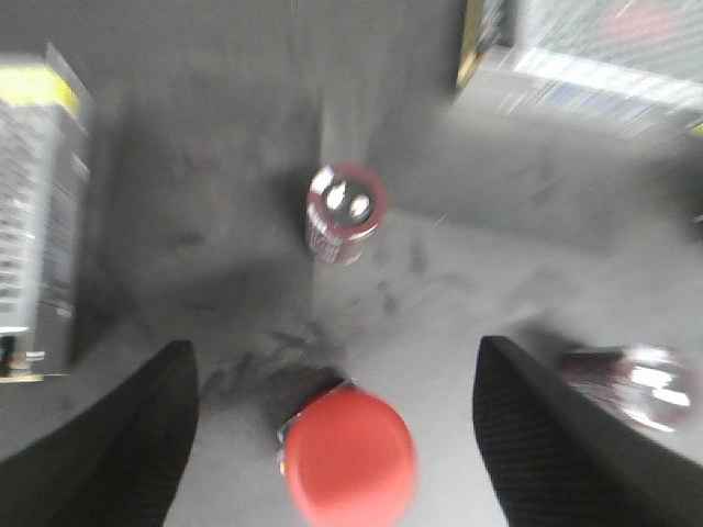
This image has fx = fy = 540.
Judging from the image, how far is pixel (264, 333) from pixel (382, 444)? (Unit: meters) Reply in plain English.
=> distance from pixel (264, 333) to pixel (382, 444) is roughly 0.093 meters
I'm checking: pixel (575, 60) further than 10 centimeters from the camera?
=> yes
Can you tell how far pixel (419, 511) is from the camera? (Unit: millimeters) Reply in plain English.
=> The z-distance from the camera to pixel (419, 511) is 227 millimeters.
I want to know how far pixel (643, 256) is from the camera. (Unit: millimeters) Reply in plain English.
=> The camera sees pixel (643, 256) at a depth of 257 millimeters.
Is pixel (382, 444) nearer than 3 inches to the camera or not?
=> no
